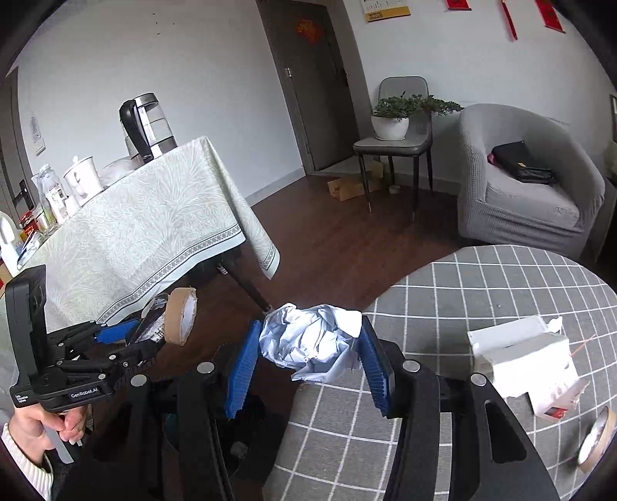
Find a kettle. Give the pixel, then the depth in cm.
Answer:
[145,123], 43.6 cm

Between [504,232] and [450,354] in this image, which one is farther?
[504,232]

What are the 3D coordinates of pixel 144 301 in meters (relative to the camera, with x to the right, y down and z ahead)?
(-0.395, 0.100, 0.466)

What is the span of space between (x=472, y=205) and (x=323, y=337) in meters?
0.954

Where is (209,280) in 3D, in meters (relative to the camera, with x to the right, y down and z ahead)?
(-0.562, 0.119, 1.264)

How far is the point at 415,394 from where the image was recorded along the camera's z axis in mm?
59

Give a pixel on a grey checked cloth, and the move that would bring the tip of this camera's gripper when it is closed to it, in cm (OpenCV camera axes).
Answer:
[482, 289], offset (19.2, -0.4, 8.0)

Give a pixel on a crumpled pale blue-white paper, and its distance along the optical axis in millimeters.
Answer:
(309, 339), 102 millimeters

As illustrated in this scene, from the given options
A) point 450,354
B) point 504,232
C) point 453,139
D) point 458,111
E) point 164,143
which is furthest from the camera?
point 453,139

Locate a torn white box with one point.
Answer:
(528, 358)

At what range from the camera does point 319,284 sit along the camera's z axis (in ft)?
3.436

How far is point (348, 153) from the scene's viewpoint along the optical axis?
2535mm

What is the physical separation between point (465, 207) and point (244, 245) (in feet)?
4.123

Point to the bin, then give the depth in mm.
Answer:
[247, 439], 552 mm

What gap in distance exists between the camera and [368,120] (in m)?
2.346

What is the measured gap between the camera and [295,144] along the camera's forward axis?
2137mm

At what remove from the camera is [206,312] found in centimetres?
106.6

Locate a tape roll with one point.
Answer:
[596,439]

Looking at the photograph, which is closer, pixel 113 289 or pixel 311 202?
pixel 113 289

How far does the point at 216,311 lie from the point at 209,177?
745 mm

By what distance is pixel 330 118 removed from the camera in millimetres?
2217

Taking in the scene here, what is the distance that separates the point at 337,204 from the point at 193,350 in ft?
4.223

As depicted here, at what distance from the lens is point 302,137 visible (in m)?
2.119
